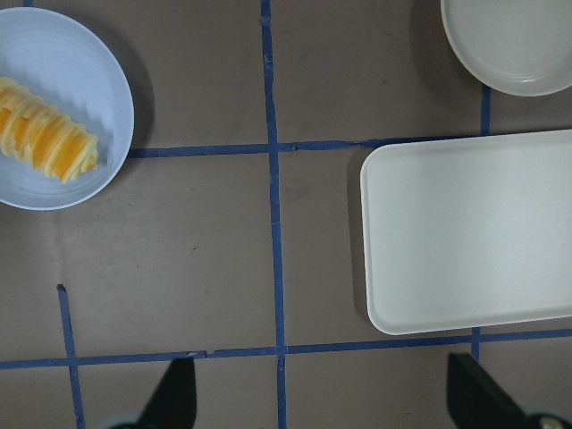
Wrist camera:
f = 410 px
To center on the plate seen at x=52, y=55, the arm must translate left.
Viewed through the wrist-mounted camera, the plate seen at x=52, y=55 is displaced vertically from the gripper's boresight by 19.8 centimetres up.
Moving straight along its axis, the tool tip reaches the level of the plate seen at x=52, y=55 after 28.8 centimetres.
